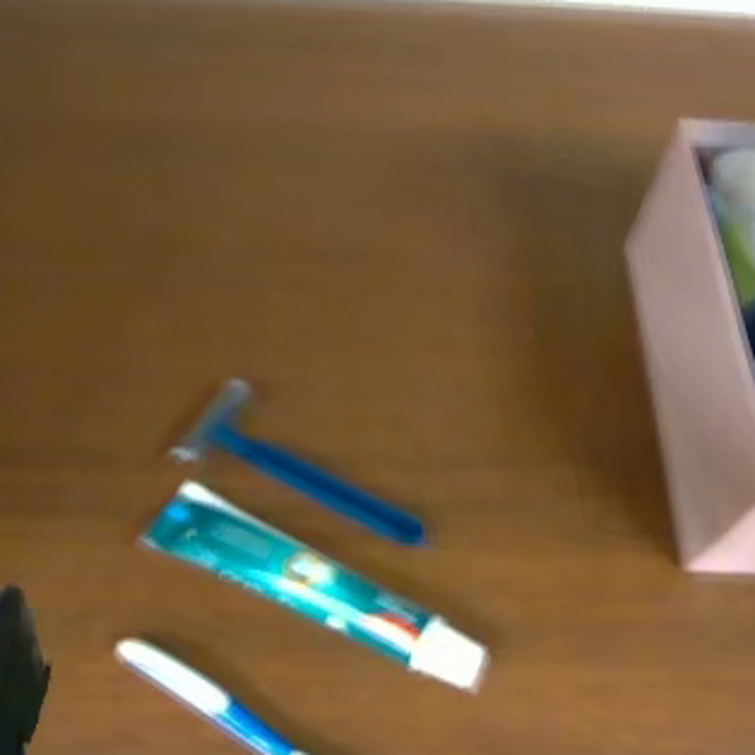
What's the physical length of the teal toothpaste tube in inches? Around 6 inches, longest side.
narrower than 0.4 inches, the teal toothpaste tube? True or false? False.
